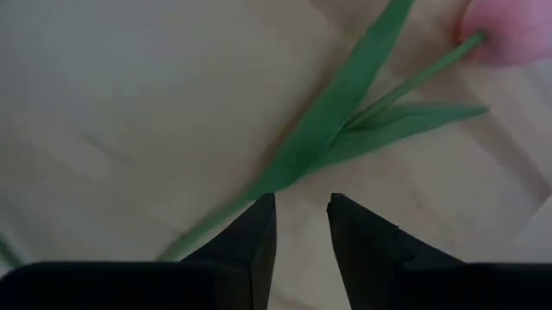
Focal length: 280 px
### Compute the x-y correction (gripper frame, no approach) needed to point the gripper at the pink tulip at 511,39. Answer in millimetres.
82mm to the right, then 61mm up.

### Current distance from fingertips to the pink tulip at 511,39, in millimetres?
Around 105mm.

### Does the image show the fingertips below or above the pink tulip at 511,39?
Below.

